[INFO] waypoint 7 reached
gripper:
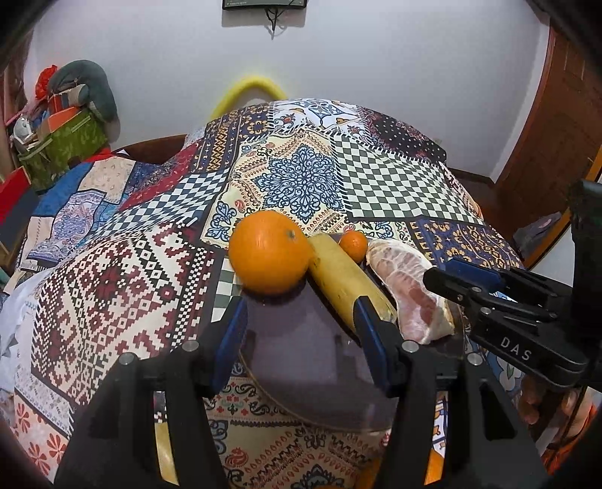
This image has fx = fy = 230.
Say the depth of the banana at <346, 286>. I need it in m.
0.168 meters
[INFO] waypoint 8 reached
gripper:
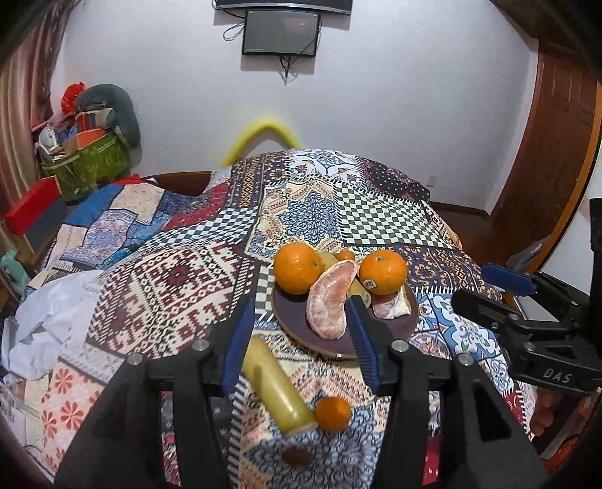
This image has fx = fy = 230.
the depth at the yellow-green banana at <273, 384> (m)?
0.178 meters
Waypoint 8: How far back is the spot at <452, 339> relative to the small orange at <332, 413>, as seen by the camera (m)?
0.084 meters
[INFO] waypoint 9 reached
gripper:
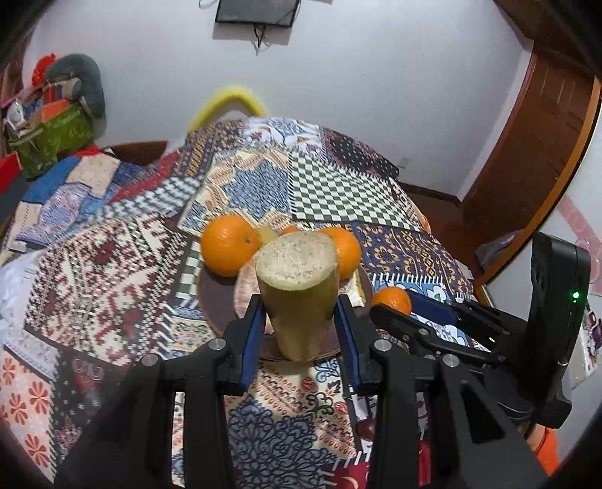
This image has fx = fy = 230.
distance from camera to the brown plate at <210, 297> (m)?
0.214 meters
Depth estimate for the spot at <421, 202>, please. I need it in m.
1.764 meters
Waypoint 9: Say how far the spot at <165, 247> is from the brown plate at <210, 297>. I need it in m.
0.094 meters
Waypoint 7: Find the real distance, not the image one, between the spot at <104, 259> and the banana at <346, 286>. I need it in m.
0.238 meters
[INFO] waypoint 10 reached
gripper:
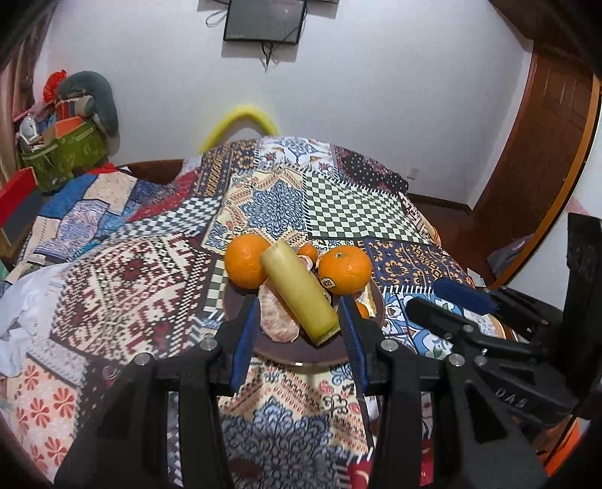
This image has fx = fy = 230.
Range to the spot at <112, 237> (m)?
0.335 meters
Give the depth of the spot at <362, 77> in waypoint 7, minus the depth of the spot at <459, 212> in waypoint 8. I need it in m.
-0.772 meters
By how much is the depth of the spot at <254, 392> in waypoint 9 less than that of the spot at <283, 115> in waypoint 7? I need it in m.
0.230 meters
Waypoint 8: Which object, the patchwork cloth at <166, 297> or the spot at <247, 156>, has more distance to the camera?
The spot at <247, 156>
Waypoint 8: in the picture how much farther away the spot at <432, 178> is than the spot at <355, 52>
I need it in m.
0.600 meters
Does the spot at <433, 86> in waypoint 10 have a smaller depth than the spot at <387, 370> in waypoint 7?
No
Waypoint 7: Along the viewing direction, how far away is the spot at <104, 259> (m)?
0.173 meters
